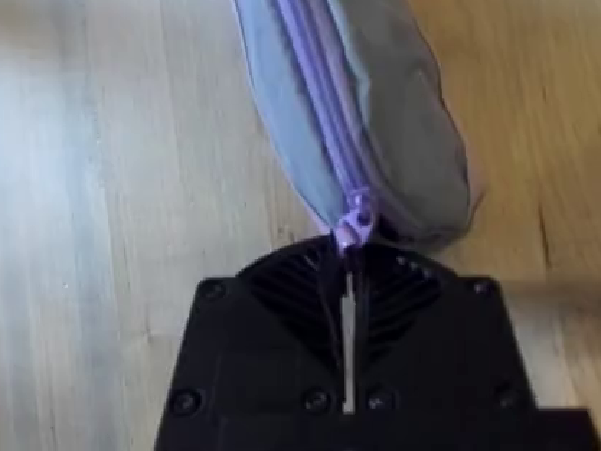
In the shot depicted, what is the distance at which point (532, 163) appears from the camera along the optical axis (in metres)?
0.252

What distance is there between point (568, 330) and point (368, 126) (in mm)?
147

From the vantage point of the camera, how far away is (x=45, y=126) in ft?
1.045

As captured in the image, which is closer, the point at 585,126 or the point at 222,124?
the point at 585,126

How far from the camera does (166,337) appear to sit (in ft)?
0.959

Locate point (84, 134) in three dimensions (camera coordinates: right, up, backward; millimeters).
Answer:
(-122, 52, -312)

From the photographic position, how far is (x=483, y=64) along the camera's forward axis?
0.856ft

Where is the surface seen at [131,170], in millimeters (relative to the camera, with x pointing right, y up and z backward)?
(-93, 31, -303)

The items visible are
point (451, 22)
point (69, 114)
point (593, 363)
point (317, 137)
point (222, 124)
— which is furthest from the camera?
point (69, 114)

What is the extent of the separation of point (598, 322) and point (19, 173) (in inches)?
12.74

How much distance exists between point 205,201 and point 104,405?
0.125 meters

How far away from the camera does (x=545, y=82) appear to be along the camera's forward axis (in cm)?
25.3

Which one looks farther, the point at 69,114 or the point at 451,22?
the point at 69,114

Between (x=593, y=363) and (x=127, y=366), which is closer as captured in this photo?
(x=593, y=363)

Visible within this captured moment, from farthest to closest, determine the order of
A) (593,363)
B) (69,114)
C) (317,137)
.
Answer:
(69,114) → (593,363) → (317,137)

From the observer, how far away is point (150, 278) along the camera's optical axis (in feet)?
0.974

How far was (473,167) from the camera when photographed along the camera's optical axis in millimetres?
259

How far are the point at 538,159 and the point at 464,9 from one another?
8.6 cm

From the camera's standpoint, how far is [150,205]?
0.299 meters

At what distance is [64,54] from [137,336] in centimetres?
16.9

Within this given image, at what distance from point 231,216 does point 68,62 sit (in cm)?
13.5

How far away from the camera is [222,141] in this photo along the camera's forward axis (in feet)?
0.957

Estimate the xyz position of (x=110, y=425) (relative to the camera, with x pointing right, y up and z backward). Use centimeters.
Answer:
(-10.3, -10.9, -29.7)
